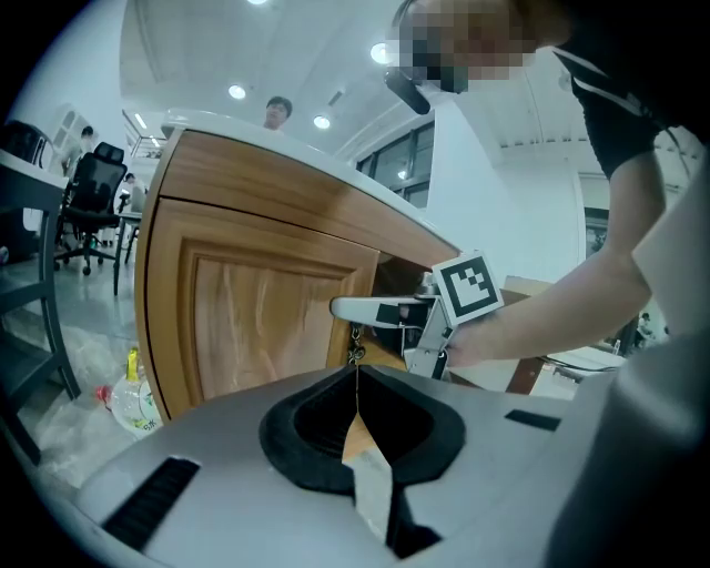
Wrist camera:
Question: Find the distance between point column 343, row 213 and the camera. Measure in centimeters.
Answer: 20.5 cm

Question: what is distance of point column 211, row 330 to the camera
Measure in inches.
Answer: 5.7 in

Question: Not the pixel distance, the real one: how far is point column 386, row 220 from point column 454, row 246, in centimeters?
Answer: 23.8 cm

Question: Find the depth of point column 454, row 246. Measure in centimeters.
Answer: 37.5 cm

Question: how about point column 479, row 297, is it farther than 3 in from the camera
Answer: Yes

